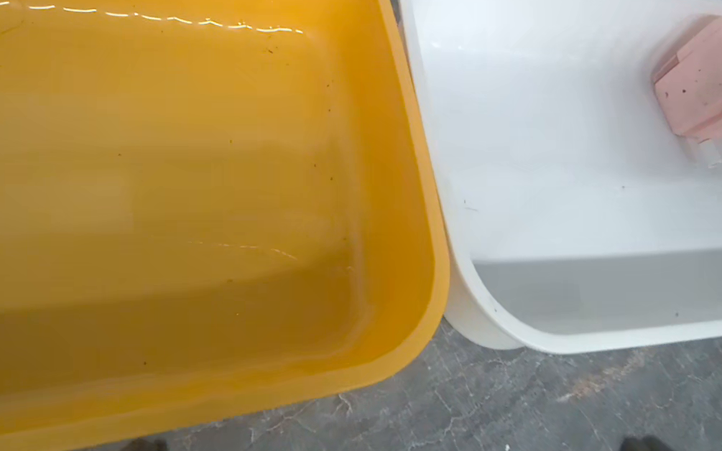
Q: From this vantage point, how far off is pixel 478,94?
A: 35.5 cm
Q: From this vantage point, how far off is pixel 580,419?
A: 28.8 cm
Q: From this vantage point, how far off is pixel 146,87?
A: 28.8 cm
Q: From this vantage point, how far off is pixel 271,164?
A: 29.2 cm
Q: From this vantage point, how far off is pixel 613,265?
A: 33.3 cm
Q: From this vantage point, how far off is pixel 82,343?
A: 23.6 cm
